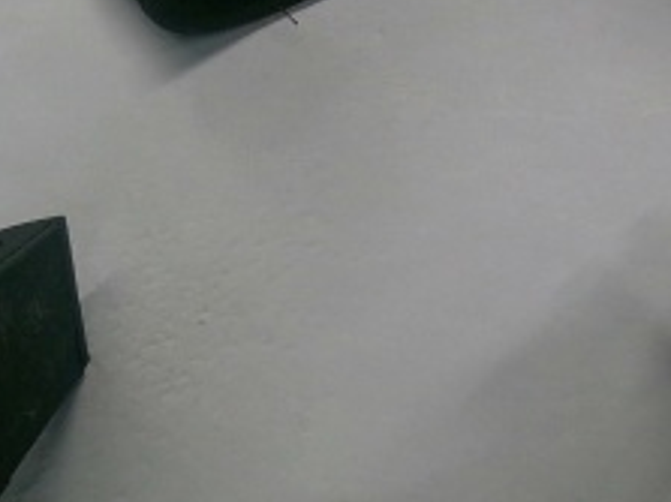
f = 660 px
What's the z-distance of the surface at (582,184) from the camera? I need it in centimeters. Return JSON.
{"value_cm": 11.0}

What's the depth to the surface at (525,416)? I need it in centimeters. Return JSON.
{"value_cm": 9.3}

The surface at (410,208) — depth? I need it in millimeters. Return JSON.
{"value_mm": 108}

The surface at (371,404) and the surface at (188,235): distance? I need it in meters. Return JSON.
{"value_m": 0.039}

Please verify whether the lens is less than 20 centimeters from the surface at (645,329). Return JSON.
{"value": true}

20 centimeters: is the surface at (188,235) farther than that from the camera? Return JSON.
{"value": false}

